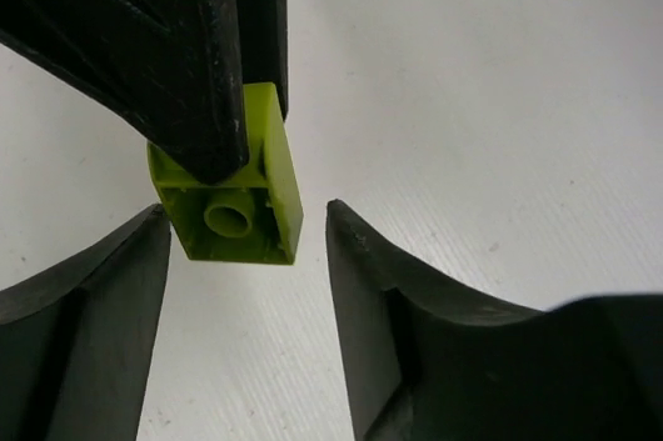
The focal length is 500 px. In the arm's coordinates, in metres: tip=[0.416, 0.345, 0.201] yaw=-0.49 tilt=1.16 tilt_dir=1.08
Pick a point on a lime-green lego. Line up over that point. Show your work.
Lime-green lego: pixel (244, 220)
Where the gripper would land: (247, 213)
Error right in the image ≈ 0.000 m
Error up in the image ≈ -0.004 m
Image right, in the arm's axes = (cos(yaw), sin(yaw)) = (cos(-0.49), sin(-0.49)) = (0.882, -0.471)
Image up, in the arm's axes = (-sin(yaw), cos(yaw)) = (0.471, 0.882)
Move = error right · image right + error up · image up = 0.000 · (0.882, -0.471) + (-0.004) · (0.471, 0.882) = (-0.002, -0.004) m
Target = tip + move = (0.416, 0.345) + (-0.002, -0.004) = (0.414, 0.341) m
Length of the move = √((-0.002)² + (-0.004)²) = 0.004 m
Lined up already (within 0.02 m)? 0.004 < 0.02, so yes
